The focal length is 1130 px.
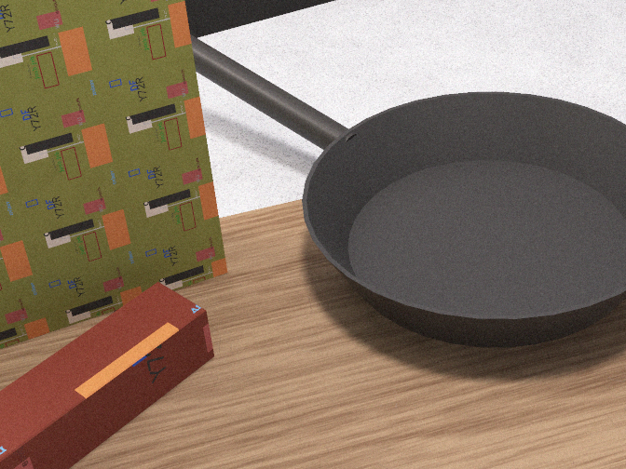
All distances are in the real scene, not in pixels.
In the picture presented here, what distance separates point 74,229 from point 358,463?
0.712 ft

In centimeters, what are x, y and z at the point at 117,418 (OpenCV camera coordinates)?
(-10.8, 10.2, 62.9)

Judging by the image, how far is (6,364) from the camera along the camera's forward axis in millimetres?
684

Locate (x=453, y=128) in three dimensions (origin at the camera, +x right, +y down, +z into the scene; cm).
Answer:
(10.0, -7.6, 80.5)

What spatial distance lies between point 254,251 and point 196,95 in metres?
0.138

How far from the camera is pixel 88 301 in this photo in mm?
702

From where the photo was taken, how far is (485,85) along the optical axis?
89.7cm

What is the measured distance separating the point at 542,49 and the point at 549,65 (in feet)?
0.087

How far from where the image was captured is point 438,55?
0.940 m

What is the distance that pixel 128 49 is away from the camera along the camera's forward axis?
2.028 feet

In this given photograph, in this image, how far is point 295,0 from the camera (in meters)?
1.131

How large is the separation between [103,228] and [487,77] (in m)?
0.372

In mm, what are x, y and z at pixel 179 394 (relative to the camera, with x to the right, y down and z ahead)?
(-77, 92, 654)

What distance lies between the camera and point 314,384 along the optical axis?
0.651m

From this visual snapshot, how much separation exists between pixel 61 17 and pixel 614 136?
37.9 centimetres

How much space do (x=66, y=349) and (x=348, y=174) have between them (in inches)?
9.28

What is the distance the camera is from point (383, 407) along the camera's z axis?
63.3 cm

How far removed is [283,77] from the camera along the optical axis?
92.9cm
